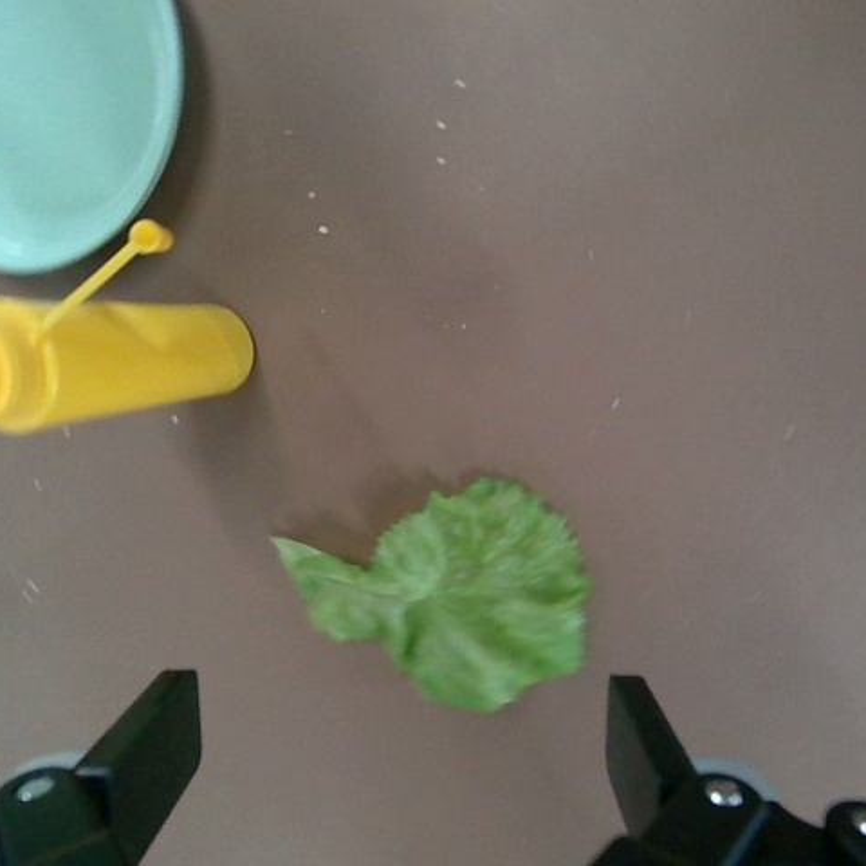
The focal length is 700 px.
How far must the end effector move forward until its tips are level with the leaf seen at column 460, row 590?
0.19 m
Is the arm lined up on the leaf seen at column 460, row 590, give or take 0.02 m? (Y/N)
N
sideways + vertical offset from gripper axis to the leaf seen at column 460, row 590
right by 0.02 m, down by 0.04 m
